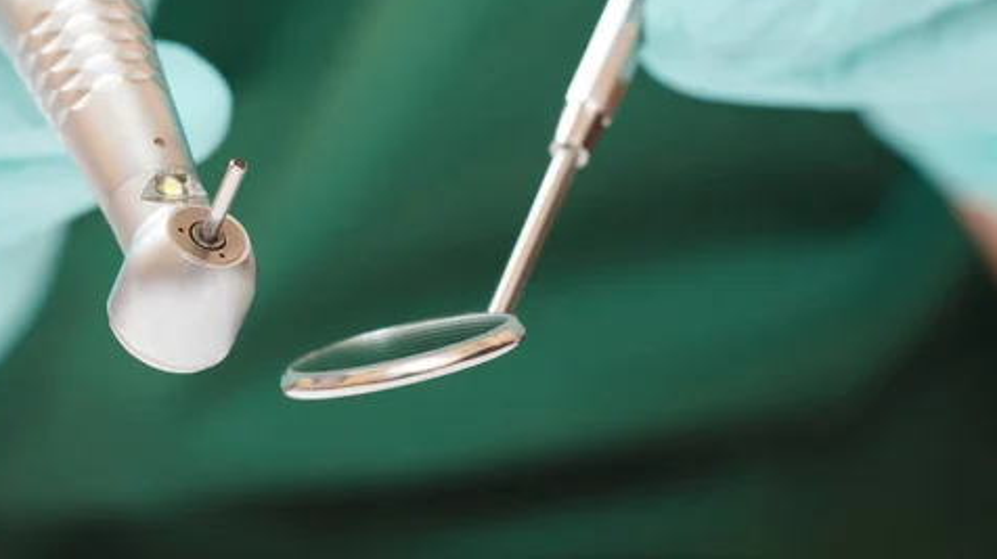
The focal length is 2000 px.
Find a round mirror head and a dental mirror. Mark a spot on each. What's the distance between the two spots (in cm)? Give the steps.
Round mirror head: at (401, 356), depth ≈ 17.7 cm
Dental mirror: at (499, 317), depth ≈ 18.3 cm
Offset in the image plane ≈ 1.0 cm
Depth offset = 18.3 - 17.7 = 0.6 cm
Straight-line distance = sqrt(offset in the image plane^2 + depth offset^2) = sqrt(1.0^2 + 0.6^2) = 1.2 cm
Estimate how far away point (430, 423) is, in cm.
24.9
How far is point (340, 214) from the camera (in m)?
0.25
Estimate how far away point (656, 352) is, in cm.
24.8
